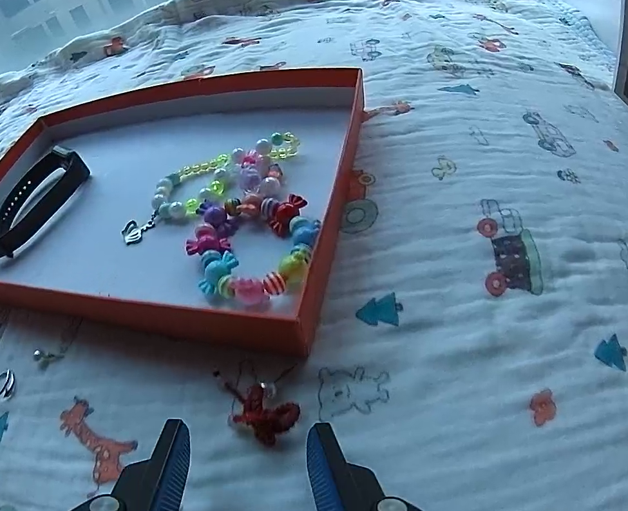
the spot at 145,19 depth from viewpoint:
43.3 centimetres
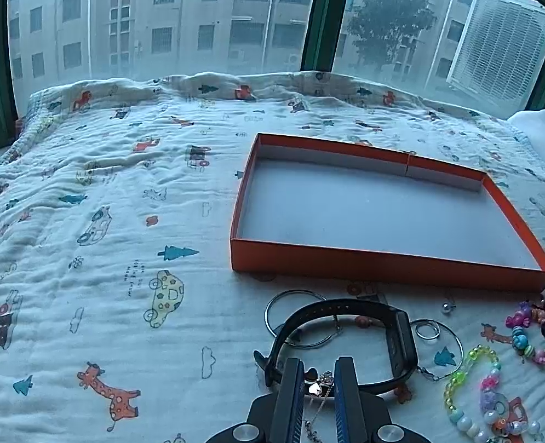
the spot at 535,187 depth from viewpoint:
45.4 centimetres
